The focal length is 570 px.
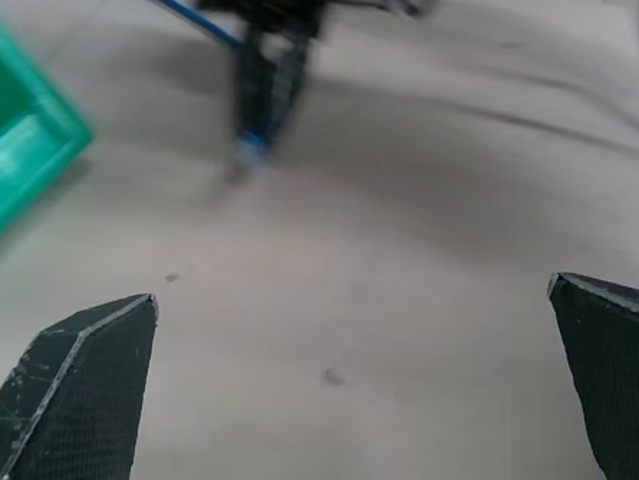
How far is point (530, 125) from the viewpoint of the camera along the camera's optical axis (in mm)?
329

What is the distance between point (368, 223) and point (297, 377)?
0.282 ft

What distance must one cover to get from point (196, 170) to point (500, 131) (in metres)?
0.169

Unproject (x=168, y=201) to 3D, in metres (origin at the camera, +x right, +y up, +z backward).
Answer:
(-0.070, 0.017, -0.262)

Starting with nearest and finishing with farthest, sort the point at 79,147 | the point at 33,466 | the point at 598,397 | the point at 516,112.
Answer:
the point at 33,466 < the point at 598,397 < the point at 79,147 < the point at 516,112

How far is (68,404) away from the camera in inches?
2.50

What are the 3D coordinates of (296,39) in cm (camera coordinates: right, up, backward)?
(-1.1, 9.8, -28.4)

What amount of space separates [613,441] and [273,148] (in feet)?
0.763

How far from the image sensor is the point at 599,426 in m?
0.085

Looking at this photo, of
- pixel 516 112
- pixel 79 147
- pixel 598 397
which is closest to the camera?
pixel 598 397

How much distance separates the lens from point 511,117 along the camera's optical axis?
0.332 metres

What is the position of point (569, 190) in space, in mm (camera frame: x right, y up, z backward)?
(129, 25, -297)

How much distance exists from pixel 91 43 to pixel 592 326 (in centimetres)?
33.9

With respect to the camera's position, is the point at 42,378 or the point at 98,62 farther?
the point at 98,62

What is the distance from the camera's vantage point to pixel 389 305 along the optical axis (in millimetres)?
233

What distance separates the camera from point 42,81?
243mm

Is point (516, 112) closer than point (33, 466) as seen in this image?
No

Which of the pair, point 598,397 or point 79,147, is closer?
point 598,397

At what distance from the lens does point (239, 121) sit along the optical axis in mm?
272

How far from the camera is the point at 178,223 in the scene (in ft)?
0.833

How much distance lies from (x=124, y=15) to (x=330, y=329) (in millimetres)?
263

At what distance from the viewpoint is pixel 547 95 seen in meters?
0.349

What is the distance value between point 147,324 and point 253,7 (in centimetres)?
22.7
